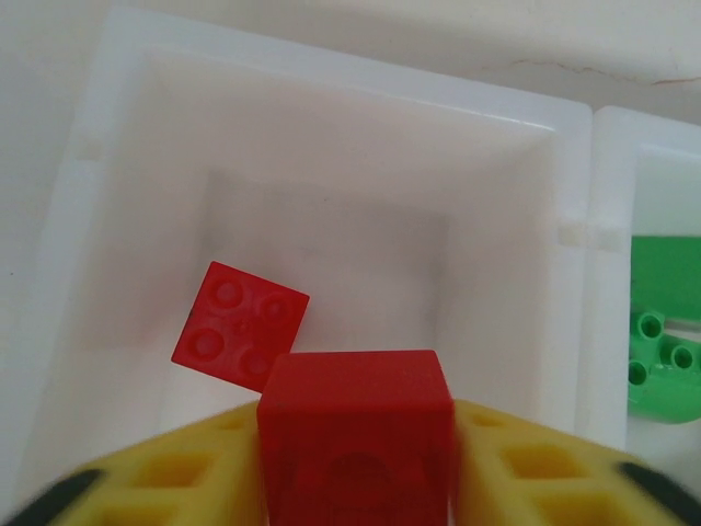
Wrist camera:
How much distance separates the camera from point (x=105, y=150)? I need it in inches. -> 3.7 inches
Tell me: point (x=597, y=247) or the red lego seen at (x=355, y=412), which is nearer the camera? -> The red lego seen at (x=355, y=412)
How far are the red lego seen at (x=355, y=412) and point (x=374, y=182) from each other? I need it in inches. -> 4.0 inches
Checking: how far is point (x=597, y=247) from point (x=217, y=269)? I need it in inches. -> 4.0 inches
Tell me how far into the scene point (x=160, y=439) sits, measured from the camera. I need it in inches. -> 2.9 inches
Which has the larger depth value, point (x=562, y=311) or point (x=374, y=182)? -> Point (x=374, y=182)
